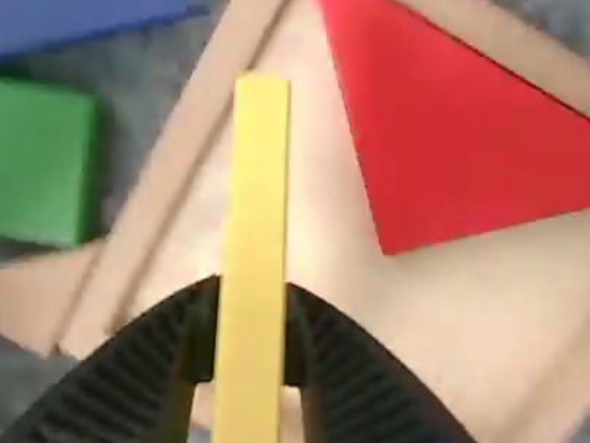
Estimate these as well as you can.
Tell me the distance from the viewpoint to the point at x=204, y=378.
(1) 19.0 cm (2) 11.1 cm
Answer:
(2)
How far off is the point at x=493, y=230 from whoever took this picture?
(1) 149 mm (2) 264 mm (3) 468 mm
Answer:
(1)
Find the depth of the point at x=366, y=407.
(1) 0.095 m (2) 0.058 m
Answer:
(1)
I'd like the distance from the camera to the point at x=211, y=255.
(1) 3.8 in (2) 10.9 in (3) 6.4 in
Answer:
(3)
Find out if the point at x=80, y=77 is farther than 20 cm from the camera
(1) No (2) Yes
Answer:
(1)
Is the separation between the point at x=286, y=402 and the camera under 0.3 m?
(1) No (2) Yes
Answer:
(2)
